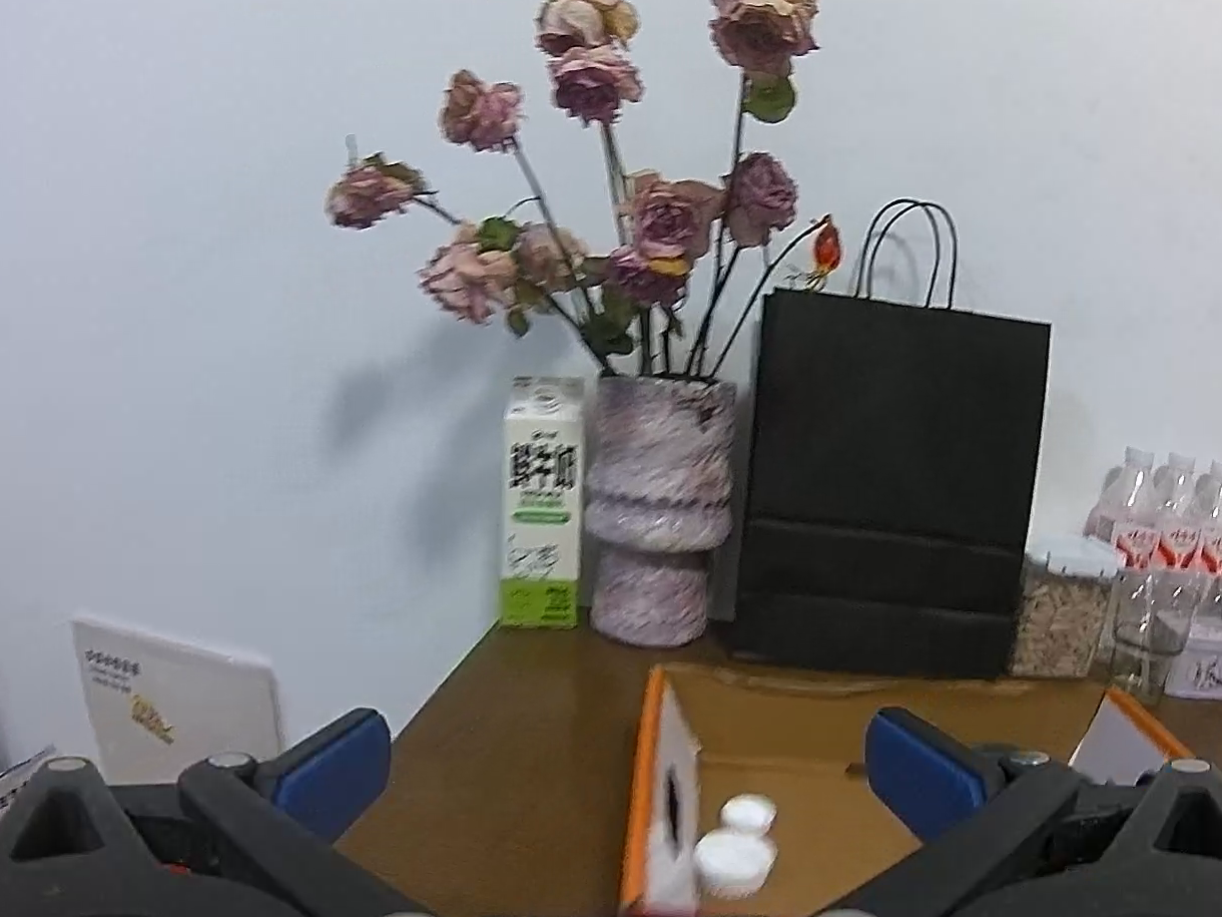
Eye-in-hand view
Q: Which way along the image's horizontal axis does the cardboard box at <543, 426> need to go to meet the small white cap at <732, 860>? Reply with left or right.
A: right
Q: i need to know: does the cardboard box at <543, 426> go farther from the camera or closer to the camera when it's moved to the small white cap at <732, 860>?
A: closer
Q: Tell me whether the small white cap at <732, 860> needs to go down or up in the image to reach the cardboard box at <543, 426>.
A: up
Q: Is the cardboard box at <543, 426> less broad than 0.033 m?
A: no
